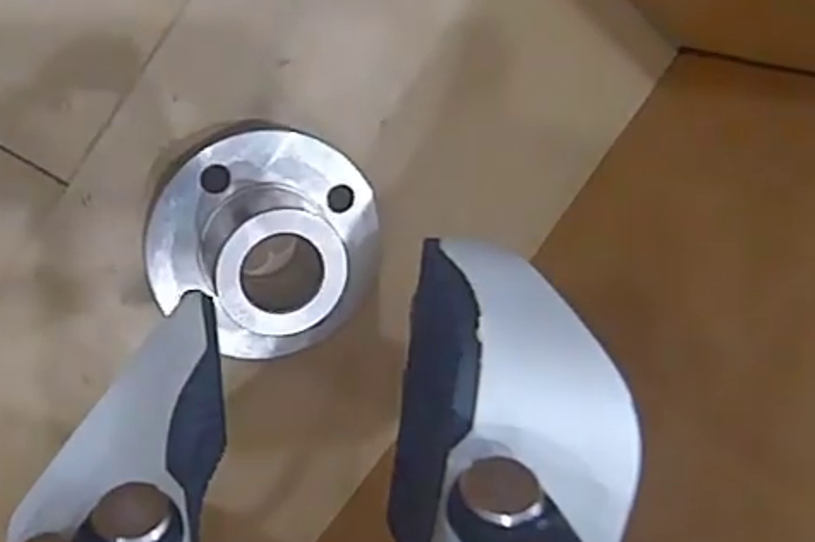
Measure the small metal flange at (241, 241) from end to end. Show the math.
Real span ≈ 5.5 cm
Endpoints: (144, 241), (376, 241)
Span in the image = 376 − 144 = 232 px
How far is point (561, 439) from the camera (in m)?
0.095
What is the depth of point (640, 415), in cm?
17.1
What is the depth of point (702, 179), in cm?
18.4
